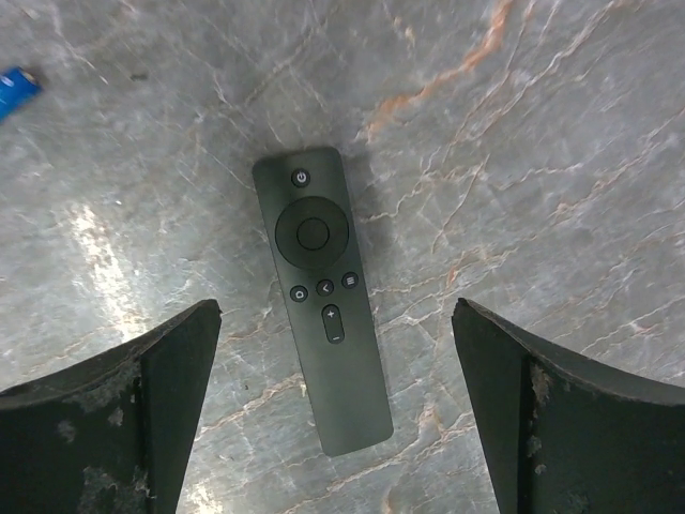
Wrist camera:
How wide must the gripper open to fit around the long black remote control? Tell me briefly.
Roughly 37 mm.

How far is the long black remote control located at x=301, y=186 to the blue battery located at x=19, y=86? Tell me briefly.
approx 109 mm

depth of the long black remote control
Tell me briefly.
Roughly 175 mm from the viewpoint.

